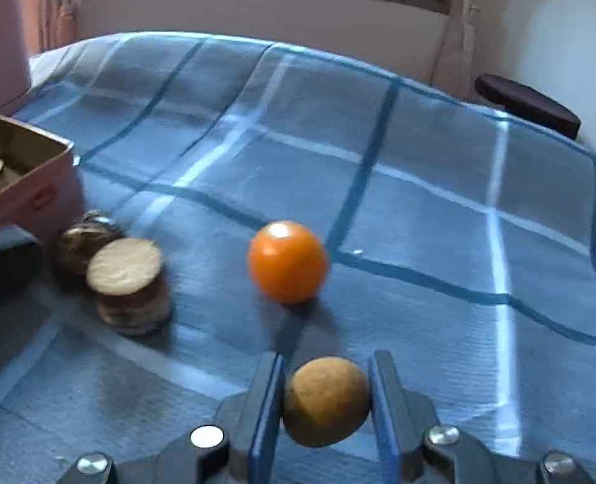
1. Which is farther away in this picture, pixel (579,187) or pixel (310,284)?
pixel (579,187)
2. Looking at this photo, is pixel (190,125) farther from the camera than pixel (201,278)? Reply YES or NO.
YES
3. Measure how far pixel (579,187) and pixel (310,284) are from each other. Measure in millimeters. No need to be exact.
266 millimetres
